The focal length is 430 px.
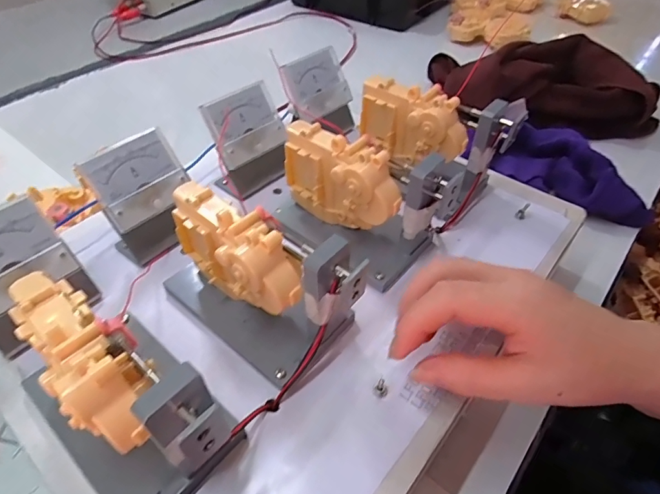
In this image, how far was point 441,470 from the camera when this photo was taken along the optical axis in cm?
28.7

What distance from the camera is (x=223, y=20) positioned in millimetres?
867

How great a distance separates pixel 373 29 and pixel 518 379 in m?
0.781

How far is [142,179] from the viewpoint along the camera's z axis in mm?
313

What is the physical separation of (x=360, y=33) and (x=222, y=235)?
706 mm

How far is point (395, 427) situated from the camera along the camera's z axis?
242mm

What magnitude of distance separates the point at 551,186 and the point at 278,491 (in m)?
0.427

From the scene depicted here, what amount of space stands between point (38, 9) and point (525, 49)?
90.0 cm

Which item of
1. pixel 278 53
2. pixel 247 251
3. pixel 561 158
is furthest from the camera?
pixel 278 53

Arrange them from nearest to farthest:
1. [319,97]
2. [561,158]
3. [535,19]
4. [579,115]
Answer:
[319,97], [561,158], [579,115], [535,19]

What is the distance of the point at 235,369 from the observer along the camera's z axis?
0.871ft

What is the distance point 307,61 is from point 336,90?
40 millimetres

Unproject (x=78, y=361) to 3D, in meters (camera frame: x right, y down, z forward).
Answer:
(-0.105, 0.048, 0.178)

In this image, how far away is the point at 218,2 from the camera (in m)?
1.004

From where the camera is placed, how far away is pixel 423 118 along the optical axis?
0.336m

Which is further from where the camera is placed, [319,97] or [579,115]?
[579,115]

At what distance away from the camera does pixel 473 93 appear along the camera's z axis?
1.833 feet

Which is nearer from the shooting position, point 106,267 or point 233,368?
point 233,368

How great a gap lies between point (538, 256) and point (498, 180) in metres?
0.092

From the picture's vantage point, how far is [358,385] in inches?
10.15

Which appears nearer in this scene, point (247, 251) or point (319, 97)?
point (247, 251)

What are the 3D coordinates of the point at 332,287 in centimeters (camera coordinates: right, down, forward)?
(0.1, 2.2, 23.4)

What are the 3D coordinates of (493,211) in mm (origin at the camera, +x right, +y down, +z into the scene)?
(140, -30, 366)
